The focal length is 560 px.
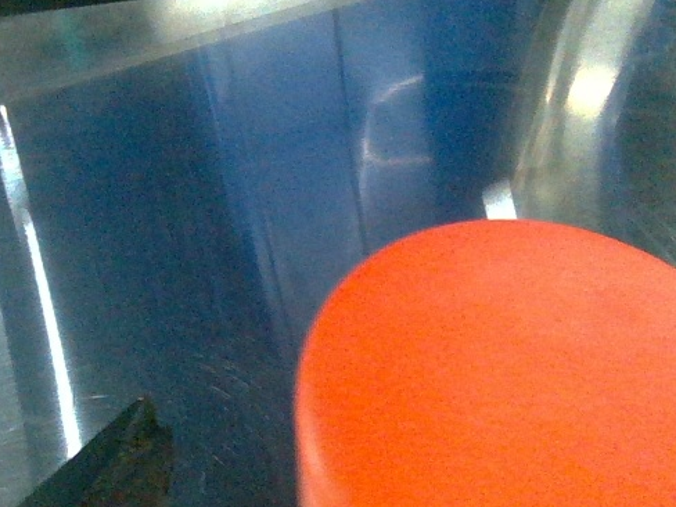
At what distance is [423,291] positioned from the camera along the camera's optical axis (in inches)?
2.70

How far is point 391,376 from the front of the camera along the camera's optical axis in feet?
0.197

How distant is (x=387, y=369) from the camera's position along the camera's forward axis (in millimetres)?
61

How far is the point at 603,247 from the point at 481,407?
0.031 metres

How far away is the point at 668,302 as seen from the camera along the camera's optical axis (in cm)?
6.8

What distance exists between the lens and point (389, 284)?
2.74 inches

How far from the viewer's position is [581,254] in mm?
73

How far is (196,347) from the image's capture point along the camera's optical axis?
0.515 ft

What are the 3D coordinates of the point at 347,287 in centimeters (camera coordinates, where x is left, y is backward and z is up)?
(-0.1, -7.1, -0.4)

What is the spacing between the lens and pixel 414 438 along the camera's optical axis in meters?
0.055

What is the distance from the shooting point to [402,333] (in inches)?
2.53

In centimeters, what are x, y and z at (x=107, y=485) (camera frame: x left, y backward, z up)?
(3.0, -6.9, -3.0)

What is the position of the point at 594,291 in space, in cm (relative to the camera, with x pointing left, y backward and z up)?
(-3.1, -6.8, -0.5)
